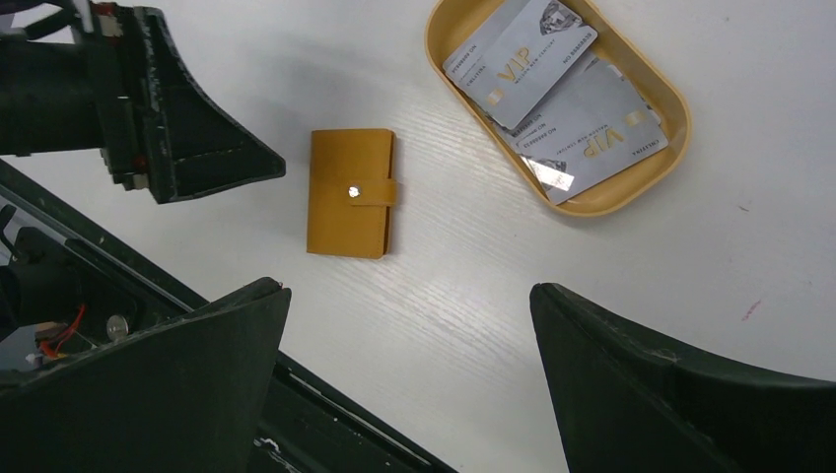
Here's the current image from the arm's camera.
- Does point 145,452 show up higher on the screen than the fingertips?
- No.
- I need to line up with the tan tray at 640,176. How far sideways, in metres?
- Right: 0.156 metres.
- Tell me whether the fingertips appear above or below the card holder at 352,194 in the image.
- Below.
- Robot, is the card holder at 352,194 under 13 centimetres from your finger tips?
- No.
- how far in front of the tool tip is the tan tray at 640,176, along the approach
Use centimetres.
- 13.3 centimetres.
